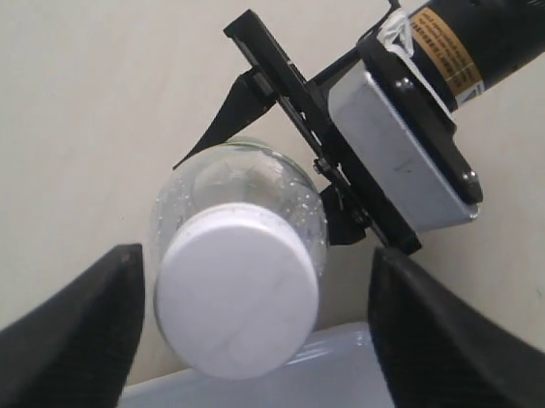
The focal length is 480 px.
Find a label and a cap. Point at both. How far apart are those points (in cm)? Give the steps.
Label: at (434, 35), depth ≈ 23.0 cm
Cap: at (235, 304), depth ≈ 10.6 cm
Gap across the image ≈ 12.7 cm
Depth gap = 23.0 - 10.6 = 12.4 cm
Straight-line distance = sqrt(gap across the image^2 + depth gap^2) = sqrt(12.7^2 + 12.4^2) = 17.7 cm
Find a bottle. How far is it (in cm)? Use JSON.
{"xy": [240, 239], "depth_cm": 10.7}
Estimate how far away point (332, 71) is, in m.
0.236
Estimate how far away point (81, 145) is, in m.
0.351
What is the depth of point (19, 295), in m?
0.333
